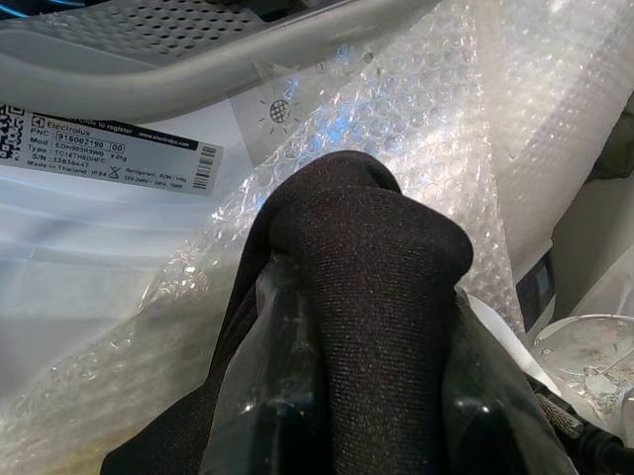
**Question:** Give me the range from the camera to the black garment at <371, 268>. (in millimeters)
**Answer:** 65 millimeters

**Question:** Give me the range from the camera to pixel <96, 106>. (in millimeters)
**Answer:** 136 millimeters

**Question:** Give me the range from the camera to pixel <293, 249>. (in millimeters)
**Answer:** 78 millimeters

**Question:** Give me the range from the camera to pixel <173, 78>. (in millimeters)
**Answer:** 148 millimeters

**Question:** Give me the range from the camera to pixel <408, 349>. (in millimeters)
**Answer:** 60 millimeters

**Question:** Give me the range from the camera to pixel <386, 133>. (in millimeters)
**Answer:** 181 millimeters

